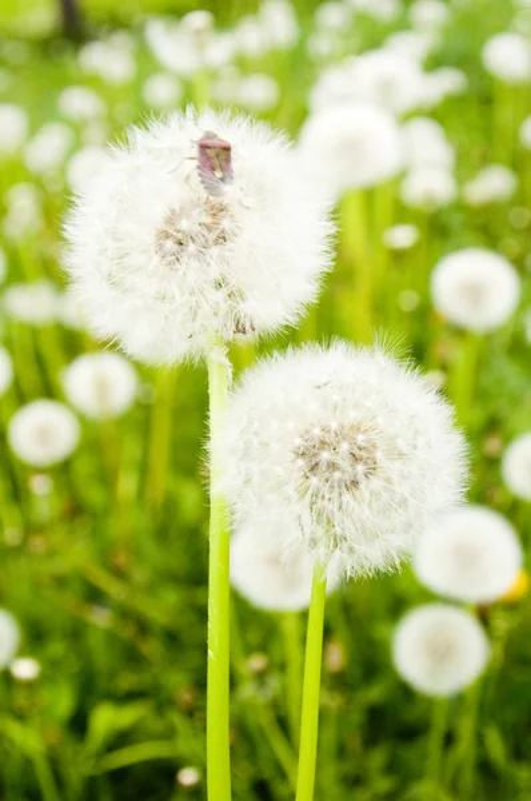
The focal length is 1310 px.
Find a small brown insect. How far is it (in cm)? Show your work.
Pixel: (214, 163)
Opposite edges: (211, 131), (218, 196)
Span in the image = sqrt((218 - 211)**2 + (196 - 131)**2) = 65 px
Physical span ~ 1.1 cm
Depth = focal length * physical span / span in the image = 1310 * 1.1 / 65 = 22.2 cm
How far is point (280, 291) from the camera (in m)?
0.240
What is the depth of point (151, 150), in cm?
24.5
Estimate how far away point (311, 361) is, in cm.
24.8
